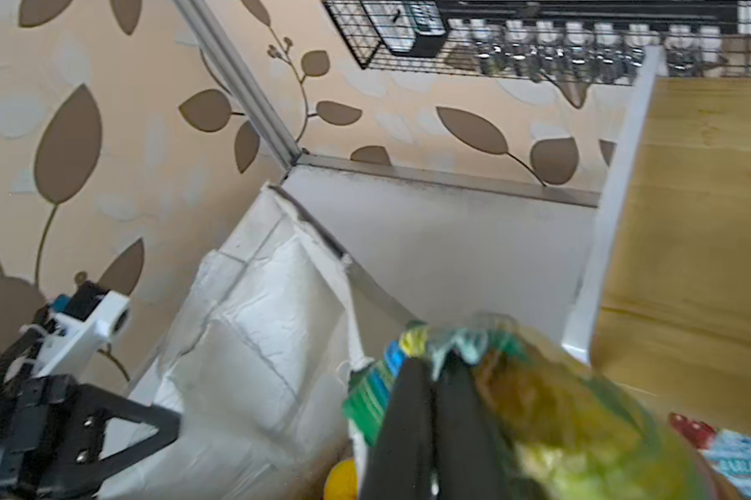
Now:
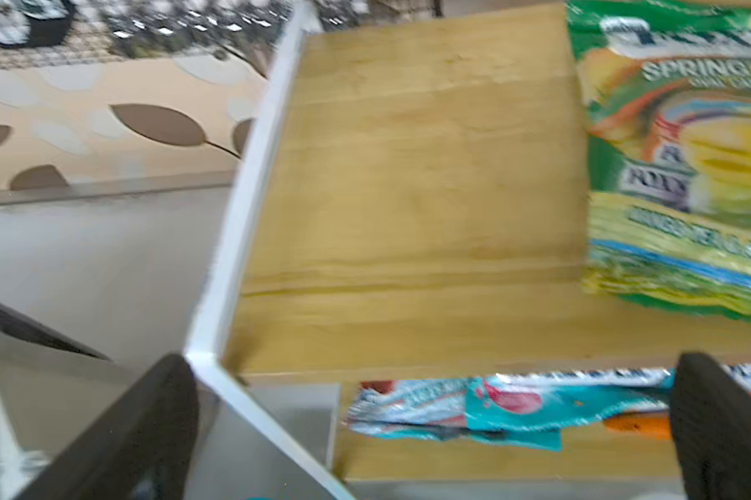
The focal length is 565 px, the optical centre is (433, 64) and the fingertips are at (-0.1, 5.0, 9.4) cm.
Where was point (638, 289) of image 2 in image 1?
out of view
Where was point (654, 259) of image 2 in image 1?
out of view
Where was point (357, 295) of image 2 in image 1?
[712, 341]
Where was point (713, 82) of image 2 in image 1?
out of view
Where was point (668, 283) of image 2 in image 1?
out of view
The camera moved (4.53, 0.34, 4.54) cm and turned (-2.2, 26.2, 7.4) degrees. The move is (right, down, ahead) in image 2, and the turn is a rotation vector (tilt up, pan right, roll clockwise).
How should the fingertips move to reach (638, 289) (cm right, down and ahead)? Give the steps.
Same point in image 1: out of view, so can't triangulate
Depth by eye ~ 20.8 cm
Right of the camera ~ 7.5 cm
Down from the camera ~ 7.8 cm
From the fingertips = (right, down, depth) - fingertips = (7.5, 7.8, 20.8) - (-0.1, 5.0, 9.4) = (7.6, 2.8, 11.4) cm
Between the fingers? no
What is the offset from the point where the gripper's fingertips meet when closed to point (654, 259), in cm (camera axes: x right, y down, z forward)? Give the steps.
Same point in image 1: out of view, so can't triangulate
Depth by eye ~ 20.8 cm
Right of the camera ~ 8.1 cm
Down from the camera ~ 6.7 cm
From the fingertips = (right, down, depth) - fingertips = (8.1, 6.7, 20.8) - (-0.1, 5.0, 9.4) = (8.2, 1.7, 11.4) cm
Between the fingers? no
